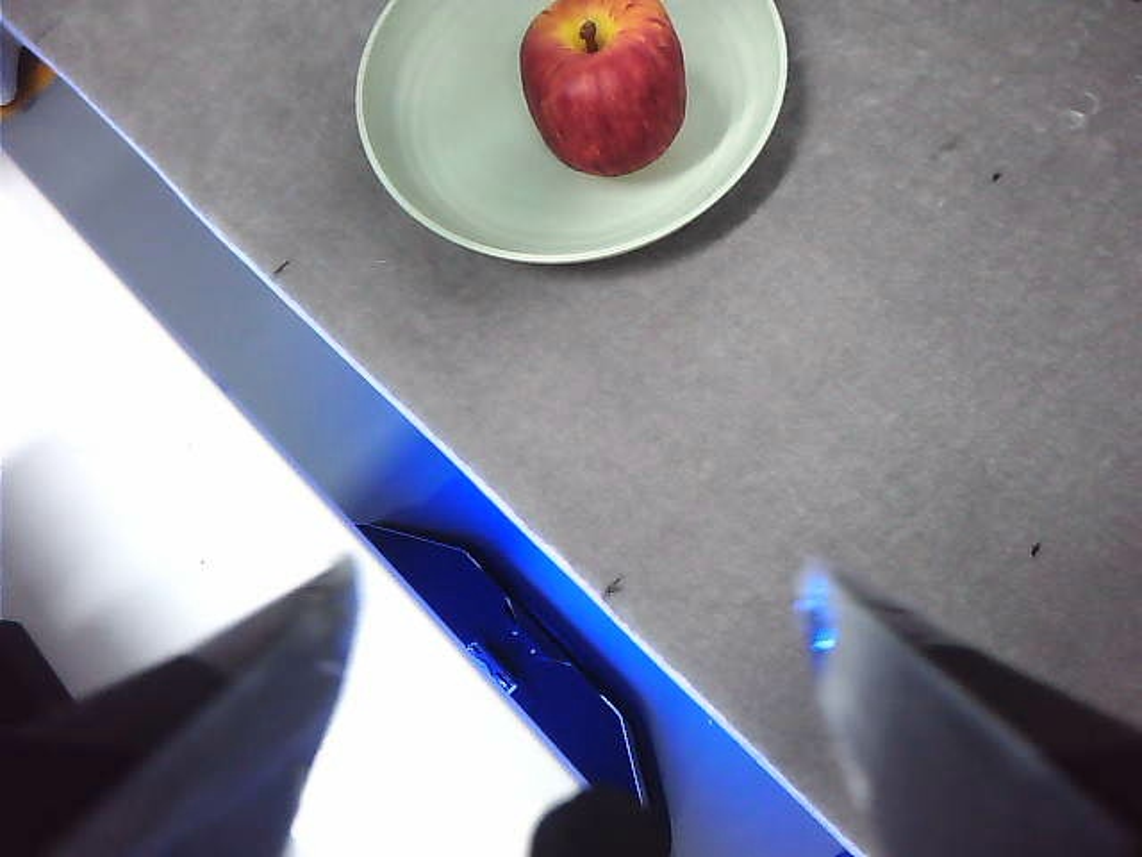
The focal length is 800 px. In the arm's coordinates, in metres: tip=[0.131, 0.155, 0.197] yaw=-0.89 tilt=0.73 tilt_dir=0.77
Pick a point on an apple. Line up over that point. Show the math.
Apple: at (600, 61)
Spot straight below the gripper: (618, 666)
Offset right in the picture ≈ -0.004 m
Offset up in the picture ≈ 0.222 m
Picture right, in the arm's axes = (cos(yaw), sin(yaw)) = (cos(-0.89), sin(-0.89)) = (0.629, -0.777)
Picture up, in the arm's axes = (-sin(yaw), cos(yaw)) = (0.777, 0.629)
Move = offset right × picture right + offset up × picture up = -0.004 × (0.629, -0.777) + 0.222 × (0.777, 0.629) = (0.170, 0.143) m
New position = tip + move = (0.131, 0.155) + (0.170, 0.143) = (0.301, 0.298) m
Distance to move = √(0.170² + 0.143²) = 0.222 m
Already lined up (within 0.02 m)? 0.222 ≥ 0.02, so no
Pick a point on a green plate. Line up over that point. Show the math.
Green plate: at (454, 147)
Spot straight below the gripper: (618, 666)
Offset right in the picture ≈ -0.079 m
Offset up in the picture ≈ 0.242 m
Picture right, in the arm's axes = (cos(yaw), sin(yaw)) = (cos(-0.89), sin(-0.89)) = (0.629, -0.777)
Picture up, in the arm's axes = (-sin(yaw), cos(yaw)) = (0.777, 0.629)
Move = offset right × picture right + offset up × picture up = -0.079 × (0.629, -0.777) + 0.242 × (0.777, 0.629) = (0.138, 0.214) m
New position = tip + move = (0.131, 0.155) + (0.138, 0.214) = (0.269, 0.369) m
Distance to move = √(0.138² + 0.214²) = 0.255 m
Already lined up (within 0.02 m)? 0.255 ≥ 0.02, so no
